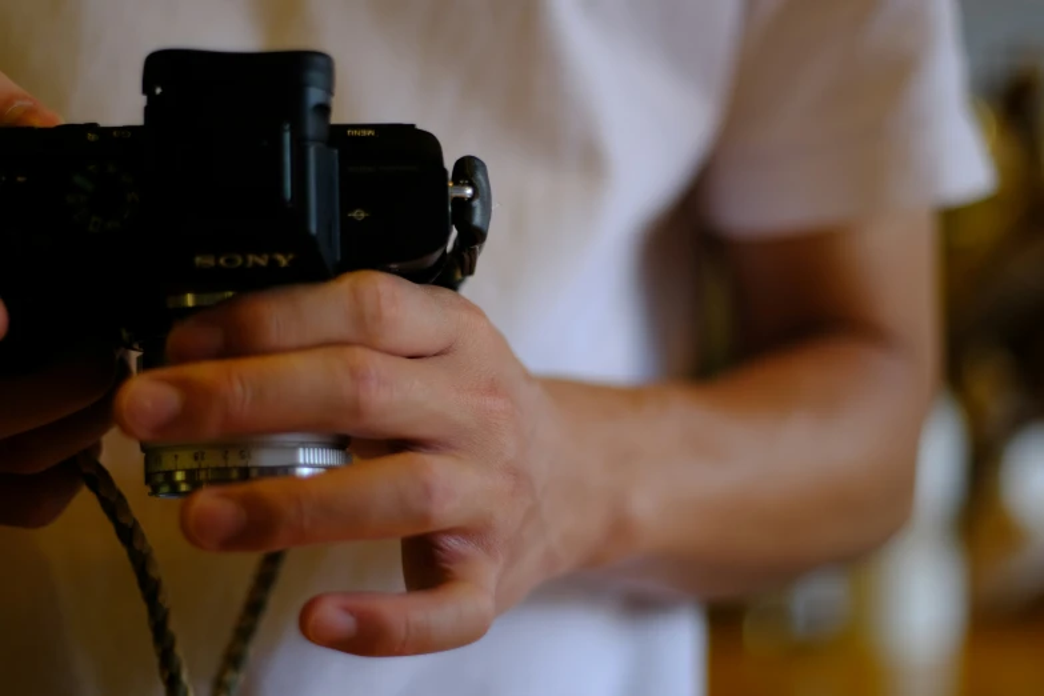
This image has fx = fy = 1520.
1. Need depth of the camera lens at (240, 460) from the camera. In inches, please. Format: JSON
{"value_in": 16.0}
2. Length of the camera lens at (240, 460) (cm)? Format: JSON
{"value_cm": 5.4}
